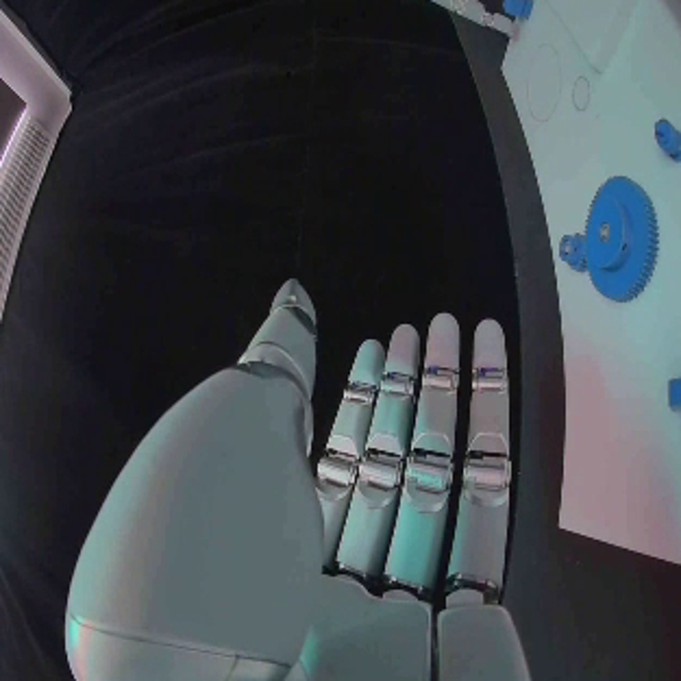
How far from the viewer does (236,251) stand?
684 mm

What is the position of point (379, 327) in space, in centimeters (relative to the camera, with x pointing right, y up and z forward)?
(8.2, 2.3, 63.0)

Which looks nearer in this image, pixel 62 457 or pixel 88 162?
pixel 62 457

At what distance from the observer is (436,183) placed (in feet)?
2.361

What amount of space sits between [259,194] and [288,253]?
16.7 centimetres

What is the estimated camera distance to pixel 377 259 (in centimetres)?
66.8

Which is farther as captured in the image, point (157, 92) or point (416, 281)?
point (157, 92)

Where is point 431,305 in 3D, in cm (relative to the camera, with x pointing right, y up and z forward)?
(19.7, 6.3, 63.8)

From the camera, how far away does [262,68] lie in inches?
33.39

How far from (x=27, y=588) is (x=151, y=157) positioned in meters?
1.285

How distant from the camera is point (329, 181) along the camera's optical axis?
722 mm

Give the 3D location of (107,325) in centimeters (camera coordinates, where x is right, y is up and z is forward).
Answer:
(-63.3, 5.7, 65.4)

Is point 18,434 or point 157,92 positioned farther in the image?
point 157,92

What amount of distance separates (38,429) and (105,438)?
1.104 ft

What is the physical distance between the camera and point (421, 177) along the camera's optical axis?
72.4 centimetres

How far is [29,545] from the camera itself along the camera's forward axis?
1.633ft

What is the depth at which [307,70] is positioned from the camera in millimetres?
836

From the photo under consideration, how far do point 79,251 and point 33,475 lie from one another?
24.58 inches

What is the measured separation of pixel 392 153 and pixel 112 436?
94.2cm

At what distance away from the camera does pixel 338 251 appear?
675mm

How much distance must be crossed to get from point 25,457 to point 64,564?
33.4cm
